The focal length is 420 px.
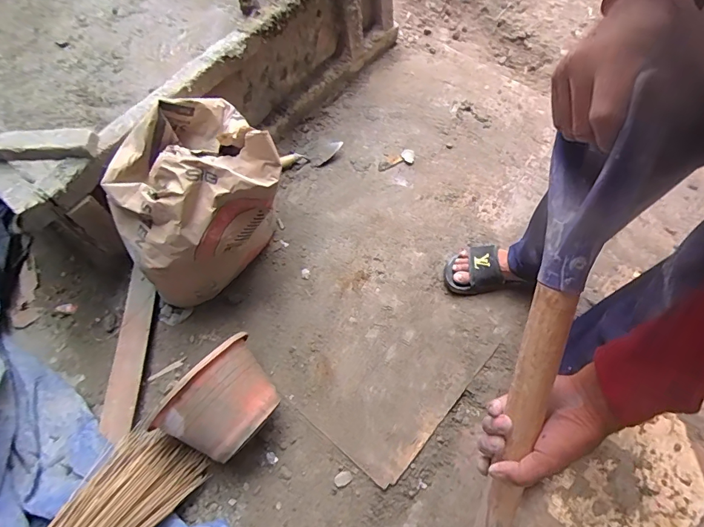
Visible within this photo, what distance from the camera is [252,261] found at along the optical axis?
1.045 m

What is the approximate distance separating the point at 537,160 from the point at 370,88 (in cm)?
54.2

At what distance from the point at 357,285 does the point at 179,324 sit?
0.428 meters

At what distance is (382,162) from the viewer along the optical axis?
3.854 ft

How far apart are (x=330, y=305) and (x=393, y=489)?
0.416 meters

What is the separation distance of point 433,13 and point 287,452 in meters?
1.377

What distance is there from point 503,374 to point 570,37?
1049 millimetres

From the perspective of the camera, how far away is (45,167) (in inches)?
31.60

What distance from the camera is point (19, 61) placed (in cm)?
118.0

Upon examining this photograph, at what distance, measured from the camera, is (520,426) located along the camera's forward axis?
38.8 cm

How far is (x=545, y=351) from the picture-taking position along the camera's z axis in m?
0.365

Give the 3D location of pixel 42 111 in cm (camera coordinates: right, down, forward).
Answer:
(-86.4, -42.6, 121.2)

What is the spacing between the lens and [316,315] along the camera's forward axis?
3.266 ft

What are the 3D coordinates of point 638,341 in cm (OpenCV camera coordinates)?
(25.4, 6.9, 35.6)

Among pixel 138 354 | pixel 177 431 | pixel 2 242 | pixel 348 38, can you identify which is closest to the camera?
pixel 177 431

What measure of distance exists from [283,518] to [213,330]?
0.430m

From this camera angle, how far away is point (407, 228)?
3.535 feet

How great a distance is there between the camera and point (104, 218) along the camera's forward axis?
35.06 inches

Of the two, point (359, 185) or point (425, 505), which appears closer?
point (425, 505)

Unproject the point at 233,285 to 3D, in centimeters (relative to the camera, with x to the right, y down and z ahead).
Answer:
(-28.9, 5.4, 103.5)

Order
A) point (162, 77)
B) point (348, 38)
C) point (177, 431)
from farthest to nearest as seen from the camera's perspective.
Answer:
point (162, 77), point (348, 38), point (177, 431)

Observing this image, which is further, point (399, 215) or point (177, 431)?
point (399, 215)

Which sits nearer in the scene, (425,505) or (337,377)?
(425,505)
